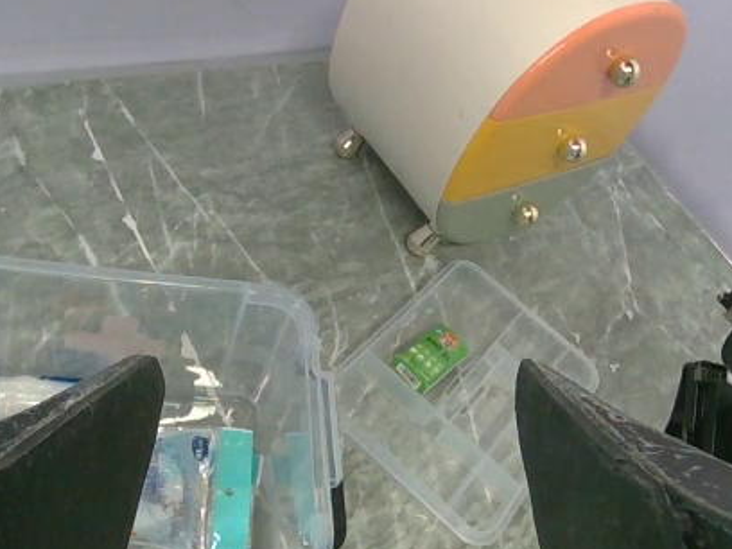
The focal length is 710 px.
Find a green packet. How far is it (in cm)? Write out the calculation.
Location: (440, 350)
Opposite edges: (416, 340), (446, 374)
Span in the image = sqrt((446 - 416)^2 + (374 - 340)^2) = 45 px
Real span ≈ 3.4 cm
Distance from the camera = focal length * real span / span in the image = 710 * 3.4 / 45 = 53.6 cm
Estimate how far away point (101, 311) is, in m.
0.395
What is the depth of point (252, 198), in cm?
60.0
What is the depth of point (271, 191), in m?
0.613
